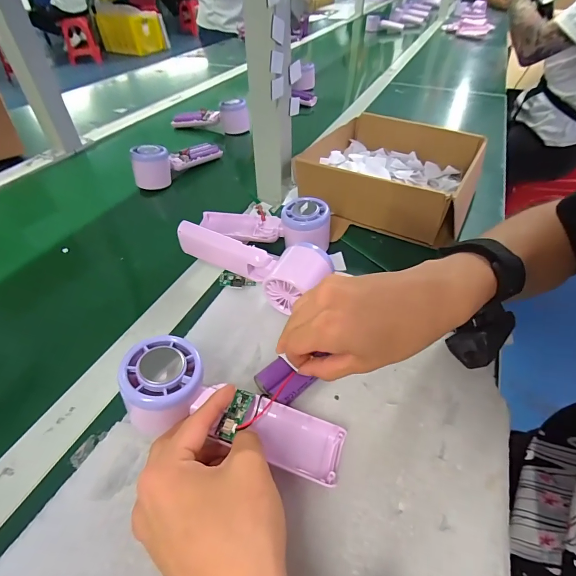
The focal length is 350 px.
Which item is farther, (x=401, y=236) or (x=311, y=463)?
(x=401, y=236)

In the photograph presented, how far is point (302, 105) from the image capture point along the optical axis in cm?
84.7

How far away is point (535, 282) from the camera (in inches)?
12.77

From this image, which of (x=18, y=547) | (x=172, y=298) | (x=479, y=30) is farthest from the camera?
(x=479, y=30)

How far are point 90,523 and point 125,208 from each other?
46.0 centimetres

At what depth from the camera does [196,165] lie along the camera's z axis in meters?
0.603

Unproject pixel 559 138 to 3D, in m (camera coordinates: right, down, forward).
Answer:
(0.822, -0.454, 1.067)

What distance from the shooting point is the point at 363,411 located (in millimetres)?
285

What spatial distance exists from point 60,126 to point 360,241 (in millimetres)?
594

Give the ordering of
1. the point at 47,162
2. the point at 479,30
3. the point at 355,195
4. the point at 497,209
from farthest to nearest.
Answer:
the point at 479,30 > the point at 47,162 > the point at 497,209 > the point at 355,195

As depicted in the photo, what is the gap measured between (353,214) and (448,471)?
0.320 meters

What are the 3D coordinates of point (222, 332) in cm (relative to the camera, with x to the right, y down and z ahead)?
(-6.4, 4.3, 34.3)

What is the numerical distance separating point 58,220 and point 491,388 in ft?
2.737

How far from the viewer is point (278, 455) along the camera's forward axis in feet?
0.825

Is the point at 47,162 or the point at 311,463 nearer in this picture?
the point at 311,463

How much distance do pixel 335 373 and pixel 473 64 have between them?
1386mm

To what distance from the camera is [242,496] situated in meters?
0.177

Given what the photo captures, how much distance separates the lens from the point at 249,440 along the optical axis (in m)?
0.219

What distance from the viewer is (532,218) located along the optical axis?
327 millimetres

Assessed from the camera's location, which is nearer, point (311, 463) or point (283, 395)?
point (311, 463)

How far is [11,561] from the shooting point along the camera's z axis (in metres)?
0.214

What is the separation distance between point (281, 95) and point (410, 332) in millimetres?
335

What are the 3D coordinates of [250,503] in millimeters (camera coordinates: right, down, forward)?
(-19, 108, 176)
